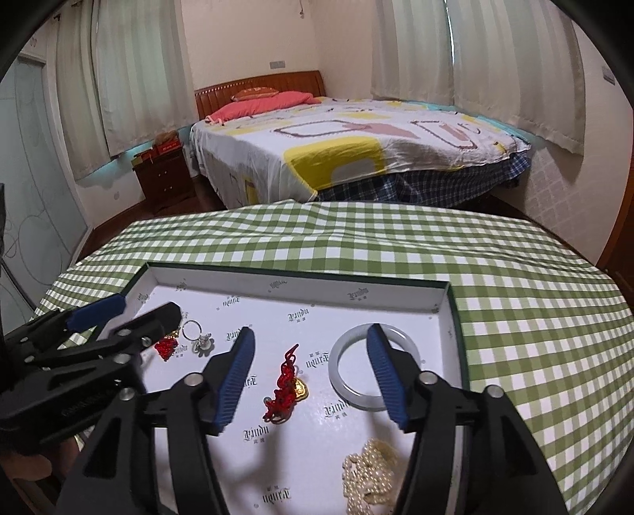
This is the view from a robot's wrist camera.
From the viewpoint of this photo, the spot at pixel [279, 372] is 17.4 centimetres away.
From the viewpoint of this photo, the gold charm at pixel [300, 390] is 15.8 centimetres away.
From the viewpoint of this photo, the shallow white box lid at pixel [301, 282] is 21.1 centimetres away.
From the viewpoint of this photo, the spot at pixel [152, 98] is 139.0 centimetres away.
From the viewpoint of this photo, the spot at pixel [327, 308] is 21.5 centimetres away.
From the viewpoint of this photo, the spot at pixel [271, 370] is 17.6 centimetres away.
